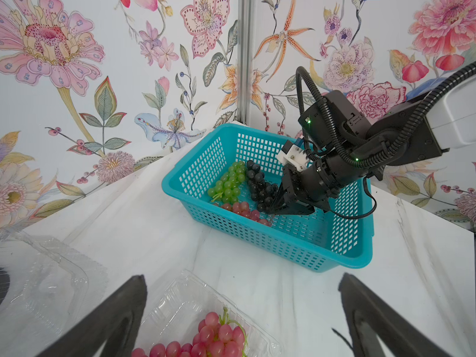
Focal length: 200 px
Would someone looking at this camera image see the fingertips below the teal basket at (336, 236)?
Yes.
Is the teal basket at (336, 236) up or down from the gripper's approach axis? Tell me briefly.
Move down.
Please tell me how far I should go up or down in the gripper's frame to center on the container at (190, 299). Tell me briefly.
It's 22 centimeters down.
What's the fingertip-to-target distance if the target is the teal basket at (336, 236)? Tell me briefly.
The fingertips are 33 centimeters from the teal basket.
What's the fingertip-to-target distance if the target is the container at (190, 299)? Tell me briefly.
The fingertips are 28 centimeters from the container at (190, 299).
